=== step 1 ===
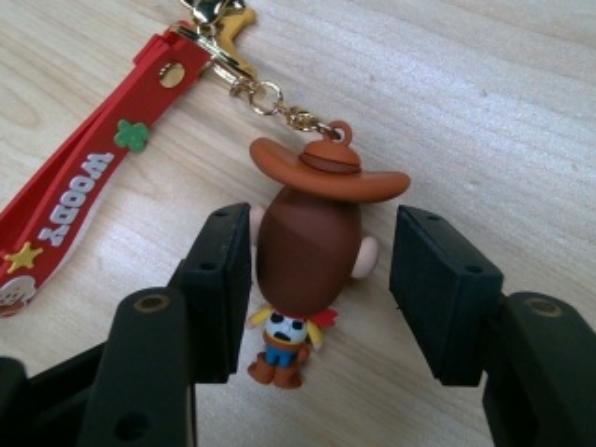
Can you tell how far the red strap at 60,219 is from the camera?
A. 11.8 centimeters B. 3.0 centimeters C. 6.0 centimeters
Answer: A
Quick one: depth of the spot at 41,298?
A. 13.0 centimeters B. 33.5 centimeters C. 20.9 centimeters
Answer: A
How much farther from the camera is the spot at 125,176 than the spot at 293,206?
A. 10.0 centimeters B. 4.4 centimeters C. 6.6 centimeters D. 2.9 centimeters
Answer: B
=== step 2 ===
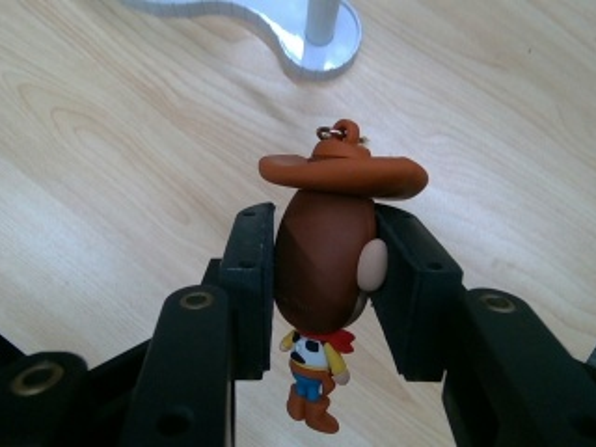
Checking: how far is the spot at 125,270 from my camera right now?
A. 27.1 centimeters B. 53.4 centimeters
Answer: A
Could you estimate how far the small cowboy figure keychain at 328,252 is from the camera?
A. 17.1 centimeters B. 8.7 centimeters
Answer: B
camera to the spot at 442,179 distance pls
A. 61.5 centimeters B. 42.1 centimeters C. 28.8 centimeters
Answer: C
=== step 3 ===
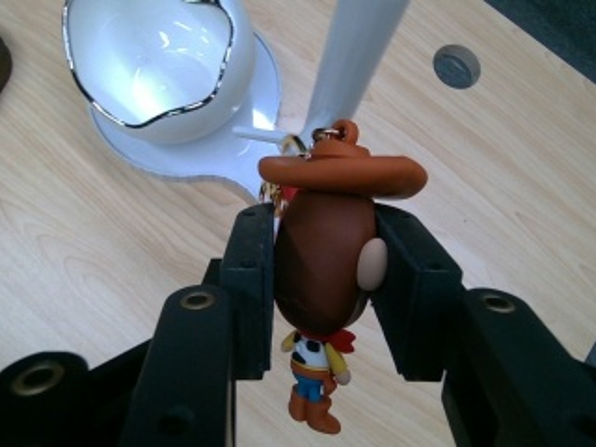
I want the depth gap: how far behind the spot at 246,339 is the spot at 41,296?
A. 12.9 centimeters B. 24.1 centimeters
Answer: B
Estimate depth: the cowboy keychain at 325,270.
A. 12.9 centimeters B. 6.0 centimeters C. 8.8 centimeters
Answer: C
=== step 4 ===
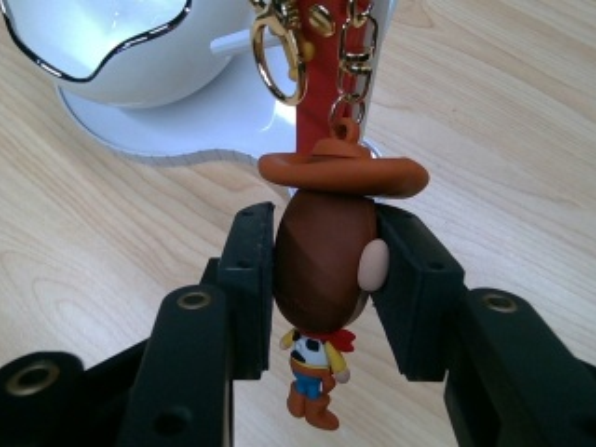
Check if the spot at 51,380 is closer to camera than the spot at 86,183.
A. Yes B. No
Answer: A
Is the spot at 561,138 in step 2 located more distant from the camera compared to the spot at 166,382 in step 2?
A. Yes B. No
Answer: A
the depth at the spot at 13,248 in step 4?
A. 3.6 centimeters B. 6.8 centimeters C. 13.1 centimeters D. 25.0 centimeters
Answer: D
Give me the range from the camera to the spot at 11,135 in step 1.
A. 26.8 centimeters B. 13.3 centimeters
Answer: B
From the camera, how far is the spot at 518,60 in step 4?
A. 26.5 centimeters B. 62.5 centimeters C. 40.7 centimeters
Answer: A
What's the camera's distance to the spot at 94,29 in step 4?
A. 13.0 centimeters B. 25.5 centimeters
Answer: B
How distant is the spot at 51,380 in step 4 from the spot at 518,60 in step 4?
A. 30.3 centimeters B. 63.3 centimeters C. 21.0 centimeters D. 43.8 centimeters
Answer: A
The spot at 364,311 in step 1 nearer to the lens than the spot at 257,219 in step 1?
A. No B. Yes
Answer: A
